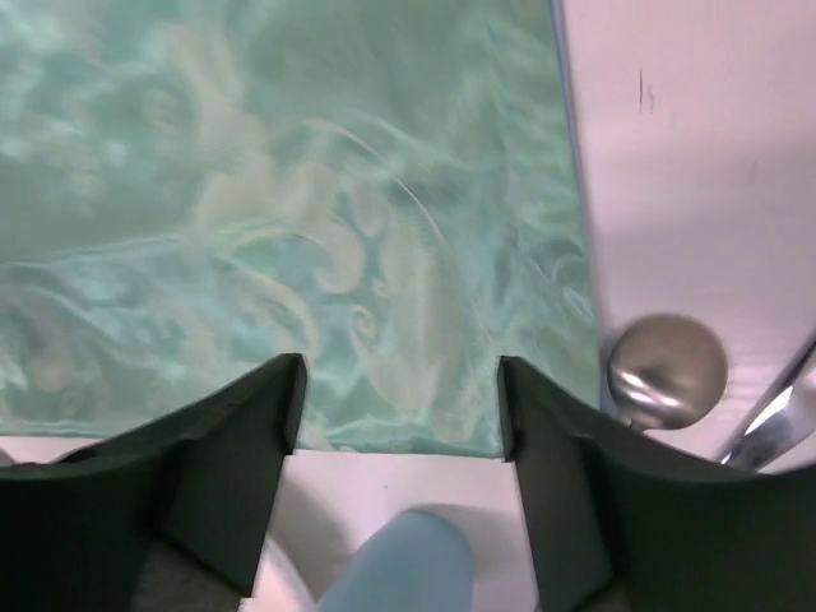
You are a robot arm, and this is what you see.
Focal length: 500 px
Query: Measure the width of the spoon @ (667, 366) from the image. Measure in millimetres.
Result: 52
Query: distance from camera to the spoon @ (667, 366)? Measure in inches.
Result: 9
